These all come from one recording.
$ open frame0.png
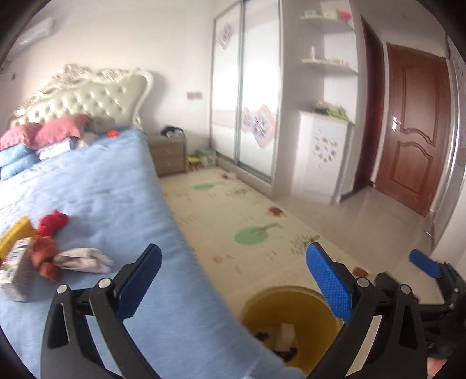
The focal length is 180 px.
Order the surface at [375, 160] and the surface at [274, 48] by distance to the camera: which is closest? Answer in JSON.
{"answer": "surface at [274, 48]"}
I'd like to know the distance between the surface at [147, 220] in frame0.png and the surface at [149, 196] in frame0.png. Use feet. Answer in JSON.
{"answer_ft": 0.3}
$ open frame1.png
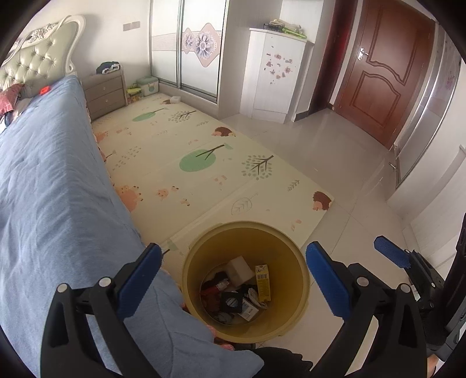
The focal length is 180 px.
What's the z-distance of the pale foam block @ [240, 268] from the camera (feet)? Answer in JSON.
{"answer_ft": 1.7}
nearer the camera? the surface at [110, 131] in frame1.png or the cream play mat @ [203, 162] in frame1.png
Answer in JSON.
{"answer": "cream play mat @ [203, 162] in frame1.png"}
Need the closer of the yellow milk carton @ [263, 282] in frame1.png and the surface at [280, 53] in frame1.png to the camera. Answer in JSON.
{"answer": "yellow milk carton @ [263, 282] in frame1.png"}
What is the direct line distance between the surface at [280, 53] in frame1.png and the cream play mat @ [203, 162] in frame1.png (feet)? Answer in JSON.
{"answer_ft": 3.0}
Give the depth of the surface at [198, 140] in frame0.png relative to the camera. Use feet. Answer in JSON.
{"answer_ft": 7.3}
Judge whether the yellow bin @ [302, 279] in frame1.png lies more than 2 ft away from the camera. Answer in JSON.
{"answer": false}
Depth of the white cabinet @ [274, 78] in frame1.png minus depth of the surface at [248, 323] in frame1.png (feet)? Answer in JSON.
{"answer_ft": 1.9}
